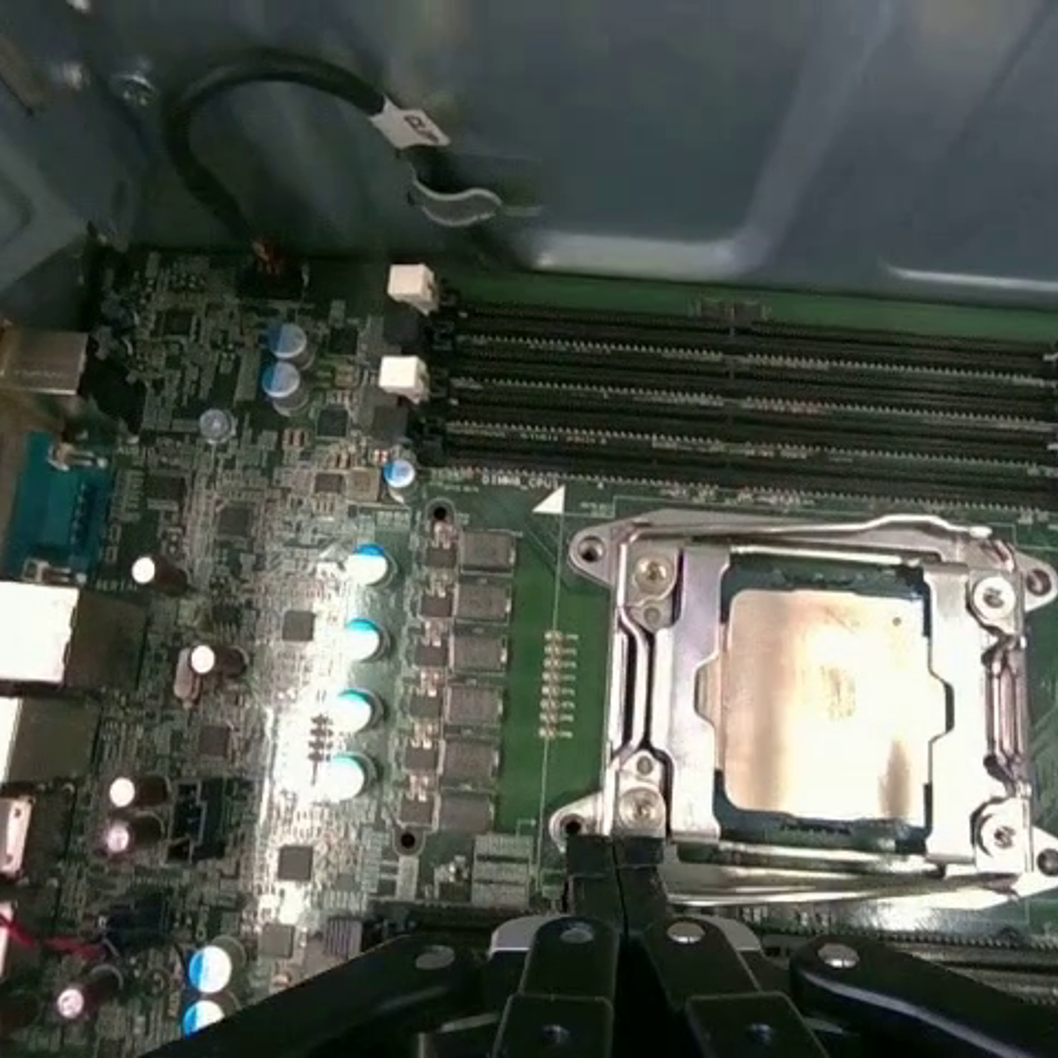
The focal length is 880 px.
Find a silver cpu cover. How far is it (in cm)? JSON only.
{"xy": [816, 682], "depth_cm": 17.0}
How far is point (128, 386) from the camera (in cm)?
18.4
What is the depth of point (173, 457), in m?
0.185
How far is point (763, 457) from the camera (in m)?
0.186
